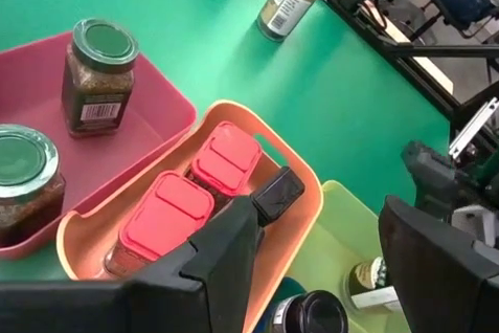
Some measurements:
Figure out the distance from the fingertips to the dark jar @ (101, 48). (in mm) No need to be exact. Reply in plain English.

That's about 219 mm.

What's the sideways correction so the jaws line up with the pink tray @ (4, 87) in mm? No need to be exact. Reply in plain English.

About 236 mm to the left, I think.

What translation, sideways and vertical only, points the jaws at the orange tray @ (88, 229) in mm? No need to be exact. Reply in plain English.

Adjust 160 mm to the left and 85 mm down.

tcp to the pink tray @ (4, 87) along the approach axis, how far
(in mm) No need to be exact. Reply in plain English.

I'd say 173 mm.

From the tips of the fingers, how far forward along the approach axis is the orange tray @ (88, 229) in mm? No need to be exact. Reply in plain English.

About 123 mm.

